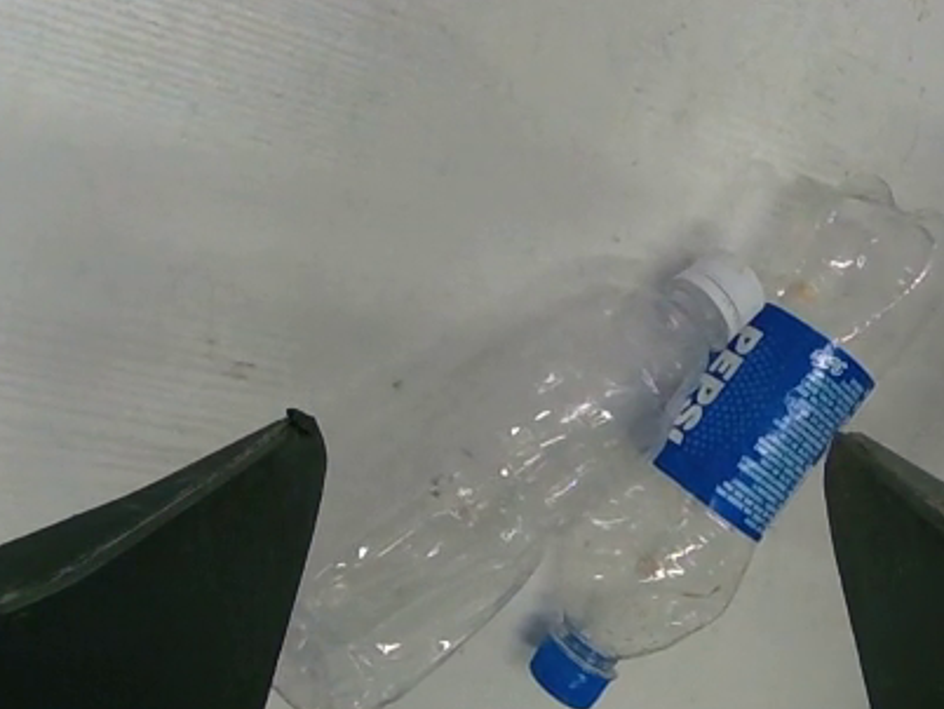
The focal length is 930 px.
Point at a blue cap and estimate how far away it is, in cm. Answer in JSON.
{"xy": [562, 672], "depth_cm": 34.7}
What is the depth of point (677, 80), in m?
0.344
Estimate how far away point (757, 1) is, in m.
0.353
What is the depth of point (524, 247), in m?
0.332
